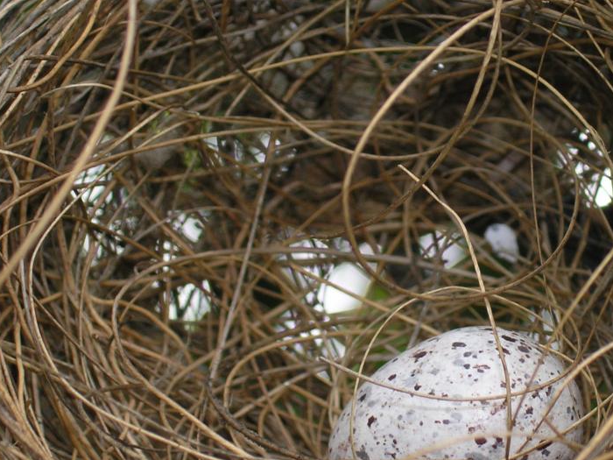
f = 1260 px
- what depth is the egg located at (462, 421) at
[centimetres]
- 10.6 cm
